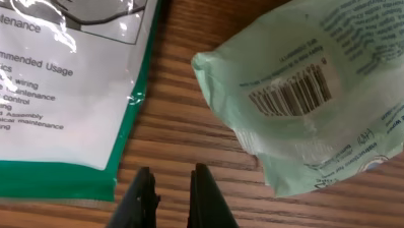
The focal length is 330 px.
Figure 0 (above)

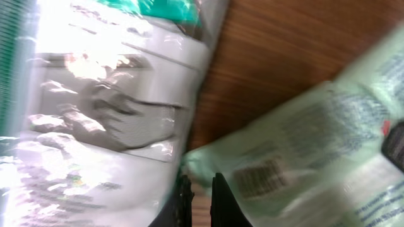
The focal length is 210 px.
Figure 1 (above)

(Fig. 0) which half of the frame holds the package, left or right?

right

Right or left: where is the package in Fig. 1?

left

